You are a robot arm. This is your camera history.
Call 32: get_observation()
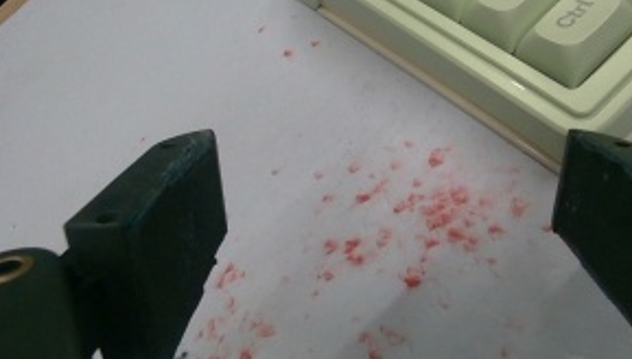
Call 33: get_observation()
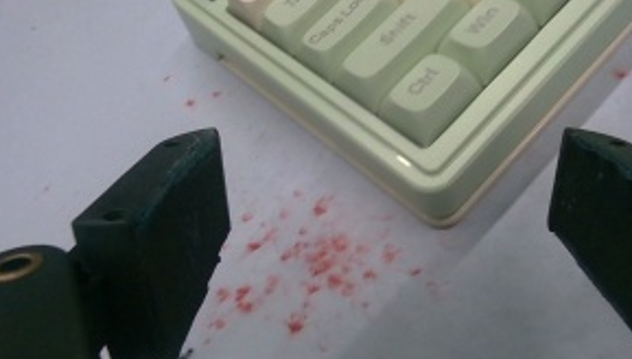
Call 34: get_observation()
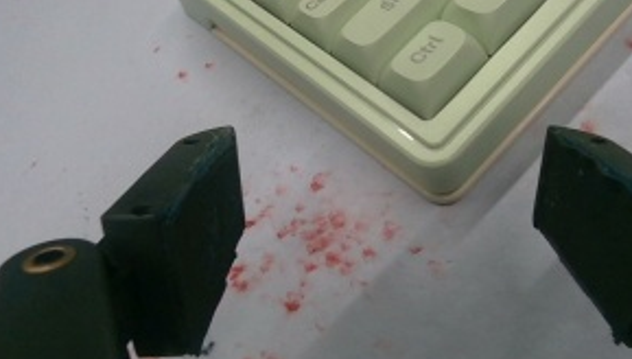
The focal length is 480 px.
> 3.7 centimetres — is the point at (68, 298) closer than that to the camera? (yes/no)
No
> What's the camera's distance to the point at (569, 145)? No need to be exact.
Approx. 10 centimetres
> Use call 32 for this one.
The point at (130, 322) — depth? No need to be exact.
Approx. 8 centimetres
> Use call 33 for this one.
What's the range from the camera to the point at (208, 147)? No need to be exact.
Approx. 10 centimetres
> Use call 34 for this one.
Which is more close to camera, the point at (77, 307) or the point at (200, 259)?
The point at (77, 307)
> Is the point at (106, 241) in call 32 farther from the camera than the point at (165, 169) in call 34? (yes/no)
No
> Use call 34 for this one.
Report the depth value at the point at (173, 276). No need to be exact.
Approx. 8 centimetres
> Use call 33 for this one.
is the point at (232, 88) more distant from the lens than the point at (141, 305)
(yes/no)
Yes
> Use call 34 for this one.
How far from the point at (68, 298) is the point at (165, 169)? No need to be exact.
Approx. 3 centimetres
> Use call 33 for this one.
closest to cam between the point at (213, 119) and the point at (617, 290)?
The point at (617, 290)
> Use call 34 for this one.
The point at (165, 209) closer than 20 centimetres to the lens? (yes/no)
Yes
